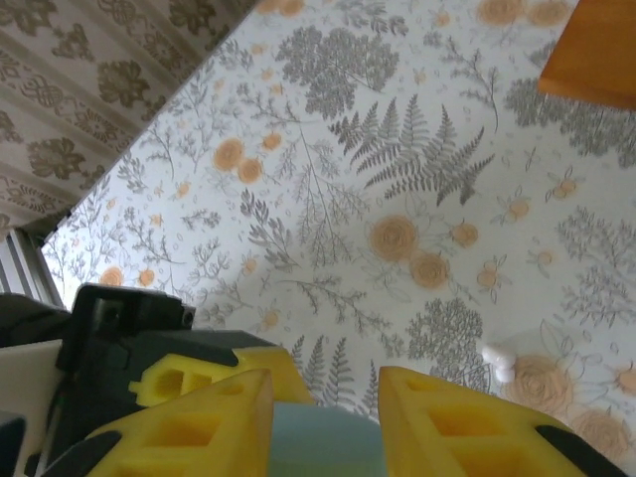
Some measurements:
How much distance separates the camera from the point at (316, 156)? around 38.6cm
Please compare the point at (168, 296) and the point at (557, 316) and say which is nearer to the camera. the point at (168, 296)
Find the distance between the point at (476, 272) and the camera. around 29.4cm
